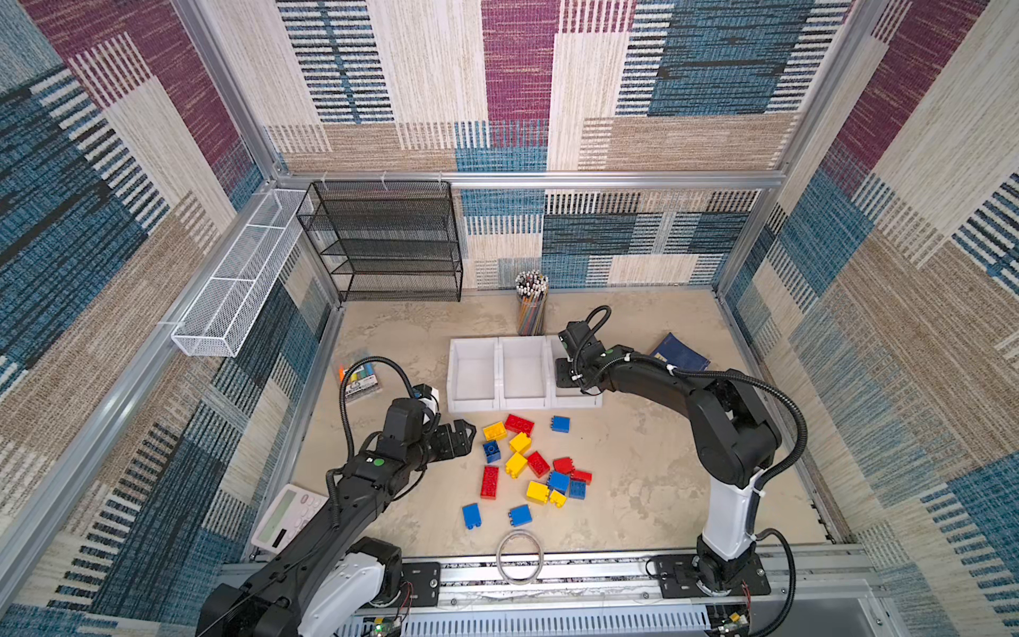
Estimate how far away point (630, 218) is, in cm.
109.1
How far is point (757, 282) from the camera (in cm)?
109.6
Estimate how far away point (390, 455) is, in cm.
64.5
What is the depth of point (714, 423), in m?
0.511
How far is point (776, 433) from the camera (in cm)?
53.2
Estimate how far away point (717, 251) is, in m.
1.168
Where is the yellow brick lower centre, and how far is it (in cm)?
(517, 463), 87.1 cm
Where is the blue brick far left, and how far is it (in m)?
(472, 515), 0.818 m
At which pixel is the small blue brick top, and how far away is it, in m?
(558, 424), 0.945 m
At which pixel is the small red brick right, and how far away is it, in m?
(586, 478), 0.853 m
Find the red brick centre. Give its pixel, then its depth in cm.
(535, 462), 88.4 cm
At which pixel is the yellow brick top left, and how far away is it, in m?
(497, 432), 0.932 m
